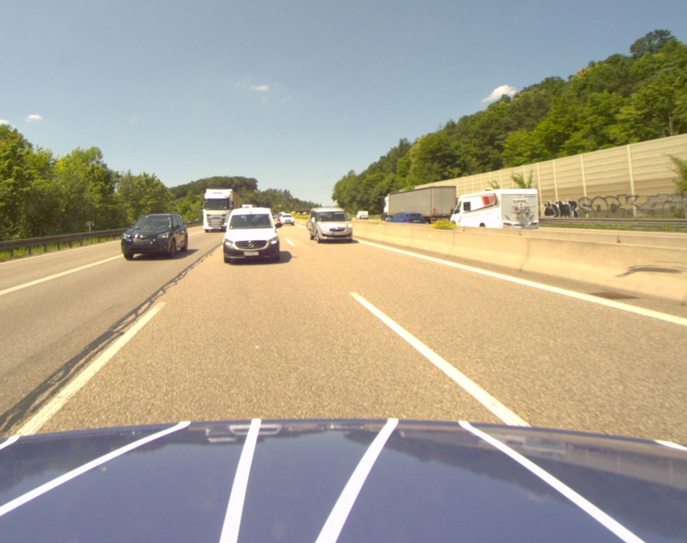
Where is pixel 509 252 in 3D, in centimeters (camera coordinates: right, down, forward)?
(389, -56, 1121)

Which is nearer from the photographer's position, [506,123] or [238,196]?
[238,196]

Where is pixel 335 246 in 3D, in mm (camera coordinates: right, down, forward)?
(-583, -1218, 19428)

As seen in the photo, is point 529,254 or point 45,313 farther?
point 529,254

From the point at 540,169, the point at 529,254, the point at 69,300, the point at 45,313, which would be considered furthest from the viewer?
the point at 540,169

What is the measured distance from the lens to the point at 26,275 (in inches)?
415

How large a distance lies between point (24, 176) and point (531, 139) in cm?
5832

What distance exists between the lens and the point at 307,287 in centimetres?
909

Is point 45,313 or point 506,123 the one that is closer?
point 45,313

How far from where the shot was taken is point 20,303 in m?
7.07

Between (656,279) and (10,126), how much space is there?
193 ft

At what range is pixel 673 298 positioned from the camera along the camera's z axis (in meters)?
7.38

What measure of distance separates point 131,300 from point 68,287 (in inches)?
110

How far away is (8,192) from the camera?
1949 cm

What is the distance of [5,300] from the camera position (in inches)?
286

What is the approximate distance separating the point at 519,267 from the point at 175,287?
26.6 feet

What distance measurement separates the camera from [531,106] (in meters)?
75.3

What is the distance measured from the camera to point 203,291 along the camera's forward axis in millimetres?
8666

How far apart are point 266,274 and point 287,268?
1172mm

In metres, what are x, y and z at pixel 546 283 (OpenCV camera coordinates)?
(4.00, 0.17, 9.63)

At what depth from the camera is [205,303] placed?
741cm

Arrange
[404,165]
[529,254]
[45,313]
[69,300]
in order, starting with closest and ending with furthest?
[45,313] < [69,300] < [529,254] < [404,165]

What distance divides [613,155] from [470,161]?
4274cm
